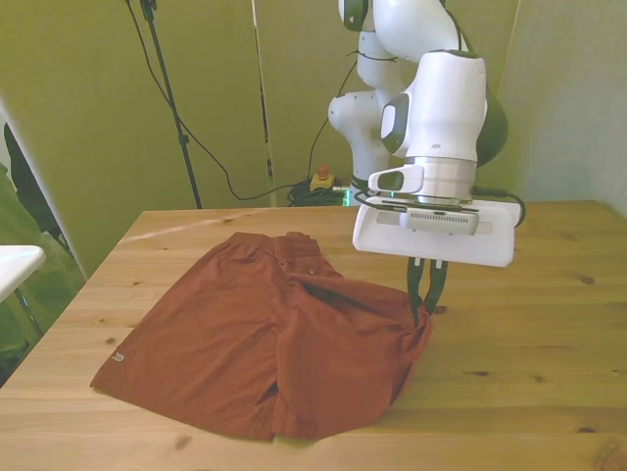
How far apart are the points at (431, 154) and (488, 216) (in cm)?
10.5
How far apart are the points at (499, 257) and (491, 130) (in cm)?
18.3
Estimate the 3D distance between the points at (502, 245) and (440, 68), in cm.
22.3
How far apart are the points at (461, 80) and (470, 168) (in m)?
0.10
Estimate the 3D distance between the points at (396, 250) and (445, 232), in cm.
6.5
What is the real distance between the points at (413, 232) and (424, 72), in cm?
19.3
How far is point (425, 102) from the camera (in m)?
0.45
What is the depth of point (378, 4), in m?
0.63
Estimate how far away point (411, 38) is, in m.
0.62
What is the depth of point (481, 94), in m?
0.44
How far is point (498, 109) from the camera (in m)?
0.54
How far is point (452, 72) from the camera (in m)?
0.43
